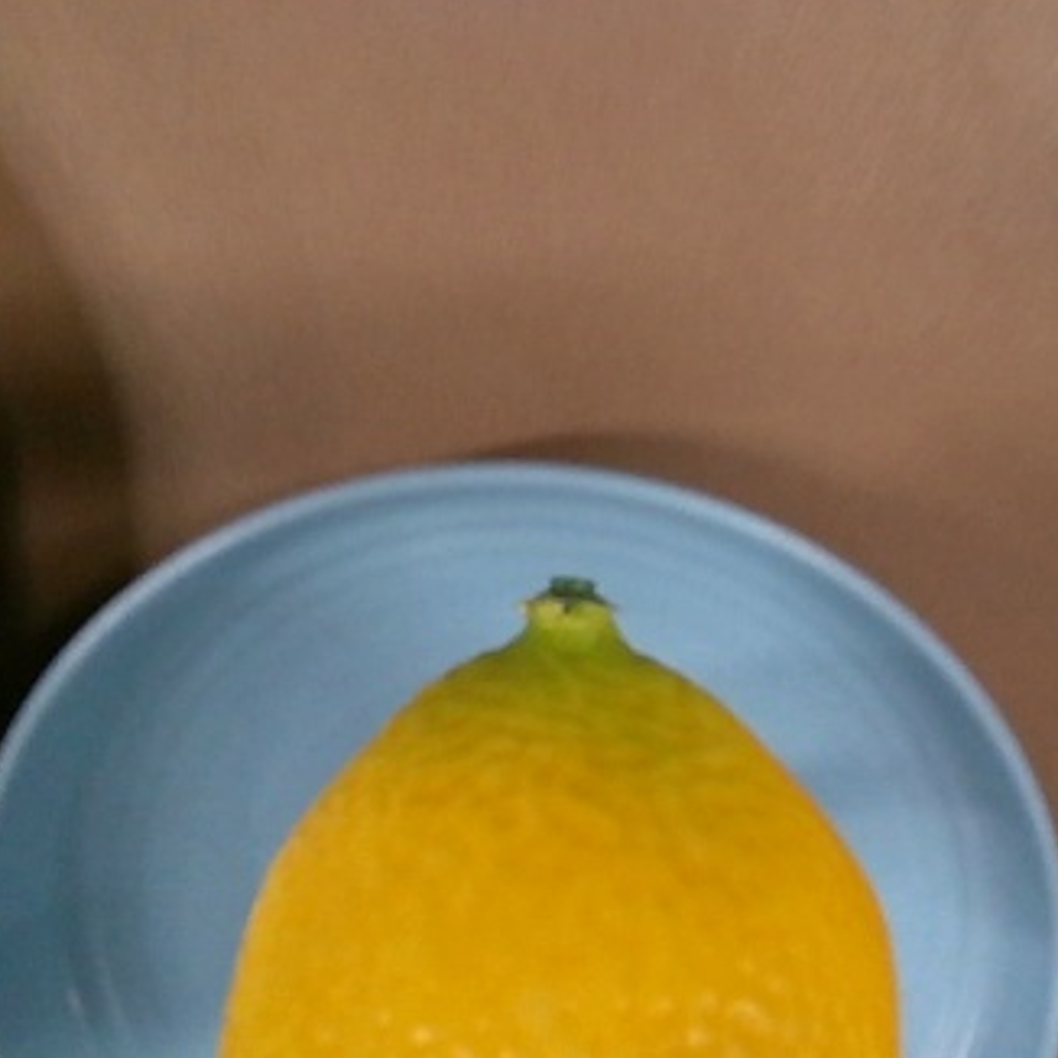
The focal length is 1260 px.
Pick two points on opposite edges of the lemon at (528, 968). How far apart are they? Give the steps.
Real size ≈ 5.4 cm
Endpoints: (238, 968), (890, 968)
Size in pixels = 890 - 238 = 652 px
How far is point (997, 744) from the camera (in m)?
0.208
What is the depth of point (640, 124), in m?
0.205
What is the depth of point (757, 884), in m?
0.098
